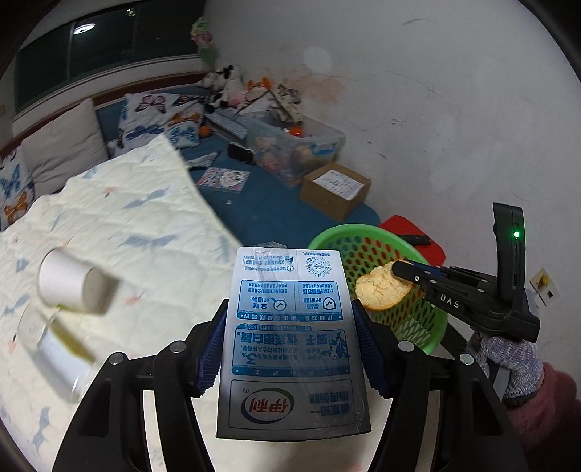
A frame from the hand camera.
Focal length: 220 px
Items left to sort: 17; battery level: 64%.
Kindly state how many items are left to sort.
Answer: There are 17 items left to sort.
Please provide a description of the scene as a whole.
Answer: The scene is a bedroom with a patterned white quilt and several pillows on the left, and a plain pale wall on the right. Assorted items, including a bin filled with toys, rest on a blue floor covering in the background. In the foreground, a black gripper holds a package with blue printed labels, and another gripper reaches in from the right.
I want to know how far the quilted bed at 127,225 is from the camera. Measure in inches. Use a full sentence.
Answer: From the look of it, the quilted bed at 127,225 is 10.9 inches from the camera.
Estimate the distance between the camera and pixel 172,102. Measure in inches. Use a full sentence.
Answer: Pixel 172,102 appears at a camera distance of 42.7 inches.
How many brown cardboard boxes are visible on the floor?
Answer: There is one brown cardboard box on the floor.
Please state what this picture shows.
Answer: The picture shows a bedroom in which a black gripper holds a printed package in front of a white quilted bed, while a second black gripper holds a tan object over a green container.
